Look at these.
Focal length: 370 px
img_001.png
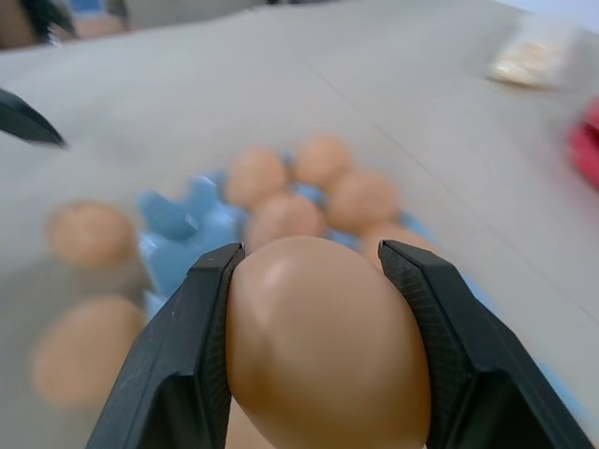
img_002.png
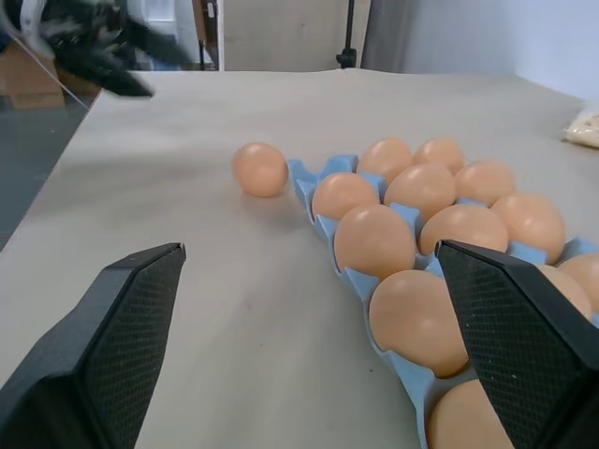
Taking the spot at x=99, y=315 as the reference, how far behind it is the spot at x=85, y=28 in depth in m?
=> 0.225 meters.
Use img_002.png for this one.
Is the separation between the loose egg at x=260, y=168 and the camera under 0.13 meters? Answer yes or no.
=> No.
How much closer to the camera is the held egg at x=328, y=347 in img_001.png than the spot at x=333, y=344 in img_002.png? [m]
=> 0.126 meters.
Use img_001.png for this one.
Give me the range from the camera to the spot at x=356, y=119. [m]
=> 0.365 meters.
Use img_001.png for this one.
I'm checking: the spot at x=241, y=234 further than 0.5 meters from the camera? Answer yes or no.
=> No.
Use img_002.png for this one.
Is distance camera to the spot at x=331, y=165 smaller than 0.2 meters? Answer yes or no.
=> No.
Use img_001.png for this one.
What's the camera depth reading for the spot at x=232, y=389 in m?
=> 0.073 meters.
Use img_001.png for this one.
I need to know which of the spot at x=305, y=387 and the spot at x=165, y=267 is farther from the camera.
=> The spot at x=165, y=267.
